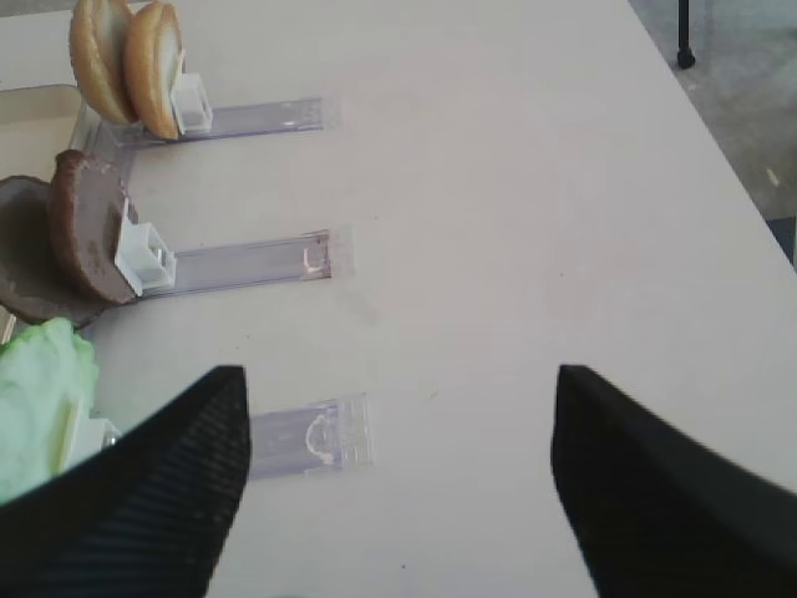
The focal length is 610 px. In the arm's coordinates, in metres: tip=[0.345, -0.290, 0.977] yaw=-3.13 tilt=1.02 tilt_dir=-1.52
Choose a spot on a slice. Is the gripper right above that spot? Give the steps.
Slice: at (153, 46)
Going straight down, the gripper lands at: (424, 581)
Error right in the image ≈ -0.152 m
Error up in the image ≈ 0.275 m
Image right, in the arm's axes = (cos(yaw), sin(yaw)) = (cos(-3.13), sin(-3.13)) = (-1.000, -0.012)
Image up, in the arm's axes = (-sin(yaw), cos(yaw)) = (0.012, -1.000)
Move = error right * image right + error up * image up = -0.152 * (-1.000, -0.012) + 0.275 * (0.012, -1.000) = (0.155, -0.273) m
Goal = tip + move = (0.345, -0.290) + (0.155, -0.273) = (0.500, -0.563) m
Distance to move = sqrt(0.155^2 + (-0.273)^2) = 0.314 m
Lined up (within 0.02 m)? 0.314 >= 0.02, so no
